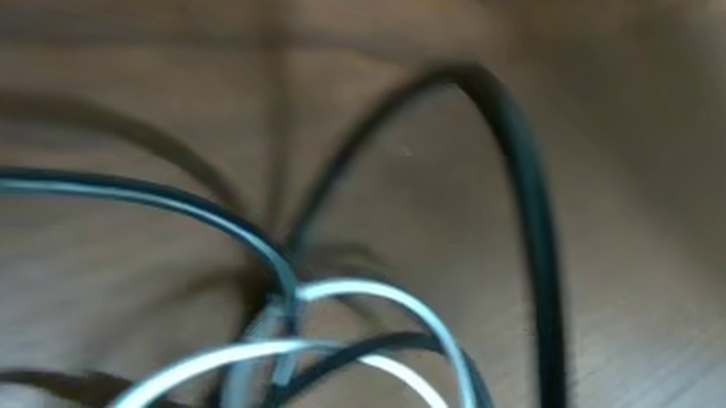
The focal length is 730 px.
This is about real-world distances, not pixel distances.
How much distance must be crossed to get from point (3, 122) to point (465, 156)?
0.409 ft

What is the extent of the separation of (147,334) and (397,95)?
9.2 cm

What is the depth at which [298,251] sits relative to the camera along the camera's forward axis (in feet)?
0.63

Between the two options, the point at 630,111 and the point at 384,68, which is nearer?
the point at 384,68

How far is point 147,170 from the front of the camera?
0.552ft

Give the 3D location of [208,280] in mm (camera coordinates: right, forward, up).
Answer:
(-35, 176, -18)

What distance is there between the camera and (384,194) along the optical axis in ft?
0.68

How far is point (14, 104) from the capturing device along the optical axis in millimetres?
153

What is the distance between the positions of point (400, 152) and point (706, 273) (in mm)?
199

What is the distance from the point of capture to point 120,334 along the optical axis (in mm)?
164

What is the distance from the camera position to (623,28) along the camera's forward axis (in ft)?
0.92

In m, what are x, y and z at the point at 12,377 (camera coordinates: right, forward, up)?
(-0.067, 0.152, -0.034)

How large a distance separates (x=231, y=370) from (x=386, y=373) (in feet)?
0.17

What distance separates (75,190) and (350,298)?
7.5cm

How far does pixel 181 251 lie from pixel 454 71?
0.326ft

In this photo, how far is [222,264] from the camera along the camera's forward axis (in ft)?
0.59

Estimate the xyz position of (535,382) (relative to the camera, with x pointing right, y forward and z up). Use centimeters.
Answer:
(6.1, 25.1, -6.3)

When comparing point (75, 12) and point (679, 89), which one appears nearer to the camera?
point (75, 12)

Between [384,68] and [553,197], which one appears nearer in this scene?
[384,68]

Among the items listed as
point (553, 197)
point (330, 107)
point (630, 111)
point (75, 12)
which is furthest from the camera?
point (630, 111)

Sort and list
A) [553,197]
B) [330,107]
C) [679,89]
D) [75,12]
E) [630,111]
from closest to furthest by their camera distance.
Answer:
[75,12] → [330,107] → [553,197] → [630,111] → [679,89]

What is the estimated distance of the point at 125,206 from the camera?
0.17 metres

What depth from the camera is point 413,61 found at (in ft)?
0.70
